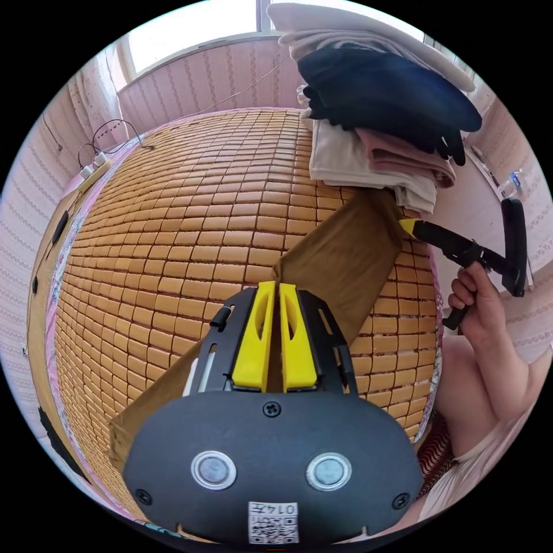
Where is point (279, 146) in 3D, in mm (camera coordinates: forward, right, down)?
(228, -2, -240)

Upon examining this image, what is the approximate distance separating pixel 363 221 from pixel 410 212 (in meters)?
0.095

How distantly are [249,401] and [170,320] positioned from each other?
142 mm

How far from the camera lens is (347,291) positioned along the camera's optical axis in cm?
15.0

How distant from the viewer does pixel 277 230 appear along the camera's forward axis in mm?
172

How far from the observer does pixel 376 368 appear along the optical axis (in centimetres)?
12.6

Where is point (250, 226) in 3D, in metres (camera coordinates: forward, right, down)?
(0.174, -0.033, -0.061)

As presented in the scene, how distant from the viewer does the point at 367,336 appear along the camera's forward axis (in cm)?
13.7

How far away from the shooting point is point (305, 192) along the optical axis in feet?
0.622

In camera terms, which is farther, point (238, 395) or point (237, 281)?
point (237, 281)

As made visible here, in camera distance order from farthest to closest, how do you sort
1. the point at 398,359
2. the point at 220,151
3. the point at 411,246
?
1. the point at 220,151
2. the point at 411,246
3. the point at 398,359

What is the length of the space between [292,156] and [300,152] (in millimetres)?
19

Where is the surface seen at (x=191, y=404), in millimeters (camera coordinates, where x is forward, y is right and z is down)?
(42, -31, 44)

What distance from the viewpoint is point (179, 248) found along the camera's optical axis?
0.168 meters

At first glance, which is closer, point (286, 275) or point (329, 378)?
point (329, 378)

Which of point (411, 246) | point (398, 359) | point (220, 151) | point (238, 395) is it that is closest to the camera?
point (238, 395)

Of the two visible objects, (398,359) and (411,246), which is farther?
(411,246)

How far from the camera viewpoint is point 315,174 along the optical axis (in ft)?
0.578

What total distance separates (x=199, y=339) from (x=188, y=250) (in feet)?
0.327

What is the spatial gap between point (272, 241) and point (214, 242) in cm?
6.5

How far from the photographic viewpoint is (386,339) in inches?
5.29

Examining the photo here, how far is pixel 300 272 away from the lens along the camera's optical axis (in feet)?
0.511

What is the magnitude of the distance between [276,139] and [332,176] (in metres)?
0.166
